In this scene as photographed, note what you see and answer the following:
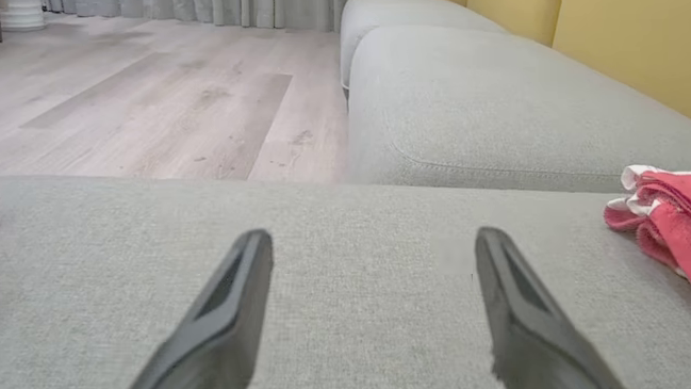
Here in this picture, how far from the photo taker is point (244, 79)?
2.253 meters

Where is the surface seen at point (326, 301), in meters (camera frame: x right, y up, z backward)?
(-0.010, -0.058, -0.286)

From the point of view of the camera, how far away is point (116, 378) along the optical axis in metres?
0.233

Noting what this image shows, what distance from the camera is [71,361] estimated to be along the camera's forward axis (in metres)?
0.241

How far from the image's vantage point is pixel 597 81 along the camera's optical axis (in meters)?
1.011

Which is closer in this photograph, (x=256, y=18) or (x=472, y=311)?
(x=472, y=311)

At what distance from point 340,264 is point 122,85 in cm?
197.1

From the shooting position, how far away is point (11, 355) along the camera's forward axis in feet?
0.802

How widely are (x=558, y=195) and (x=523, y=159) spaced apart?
0.613ft

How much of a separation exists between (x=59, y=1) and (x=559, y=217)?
3905 mm

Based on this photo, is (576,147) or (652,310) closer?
(652,310)

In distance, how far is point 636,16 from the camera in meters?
1.130

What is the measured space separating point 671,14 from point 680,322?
37.62 inches

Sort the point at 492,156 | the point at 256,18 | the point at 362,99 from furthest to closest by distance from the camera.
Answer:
the point at 256,18, the point at 362,99, the point at 492,156

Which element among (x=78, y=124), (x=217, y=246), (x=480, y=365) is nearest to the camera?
(x=480, y=365)

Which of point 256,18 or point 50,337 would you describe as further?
point 256,18

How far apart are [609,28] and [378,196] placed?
109.5cm

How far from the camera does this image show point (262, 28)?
3.545 metres

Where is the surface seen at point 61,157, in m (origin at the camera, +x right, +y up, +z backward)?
(-0.742, 0.097, -1.393)

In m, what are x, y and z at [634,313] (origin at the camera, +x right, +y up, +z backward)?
(0.162, -0.067, -0.282)

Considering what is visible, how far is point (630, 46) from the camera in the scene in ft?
3.715

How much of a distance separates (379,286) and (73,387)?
0.517 feet

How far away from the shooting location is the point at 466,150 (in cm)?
63.7
